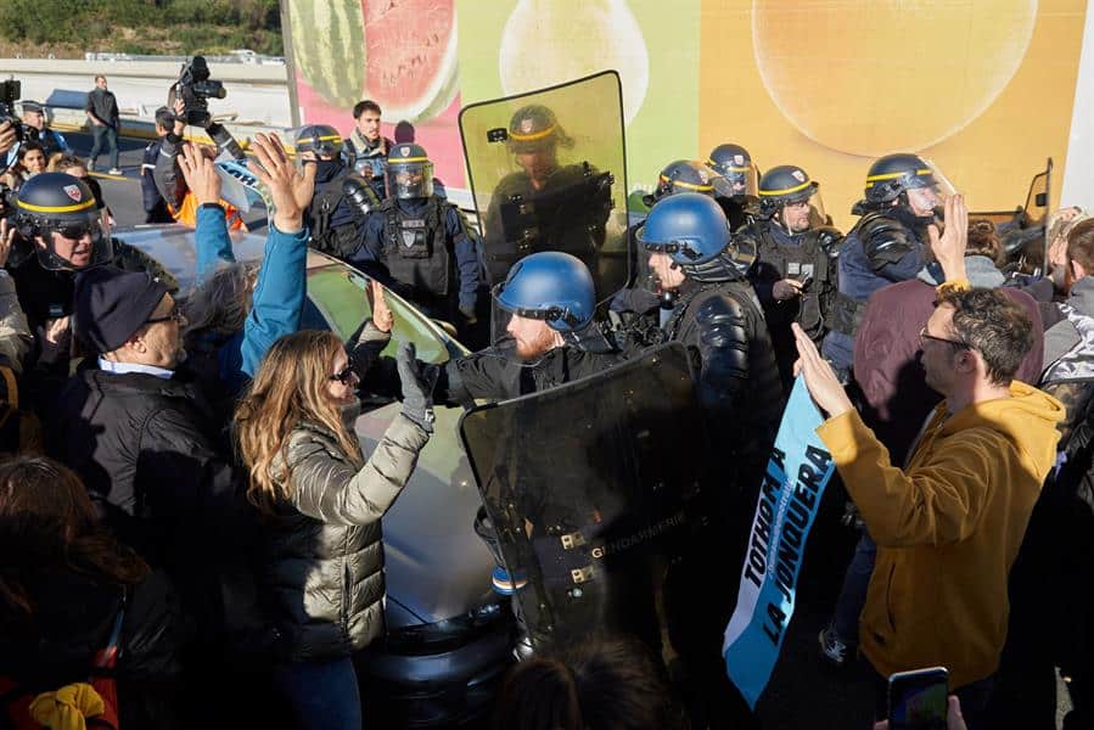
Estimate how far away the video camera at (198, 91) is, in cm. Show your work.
Opposite edges: (209, 69), (178, 118)
True size ≈ 29.1 cm
Size in pixels = sqrt((209 - 178)^2 + (118 - 69)^2) = 58 px
Focal length ≈ 940 px
Distance = focal length * true size / size in pixels = 940 * 29.1 / 58 = 471.6 cm
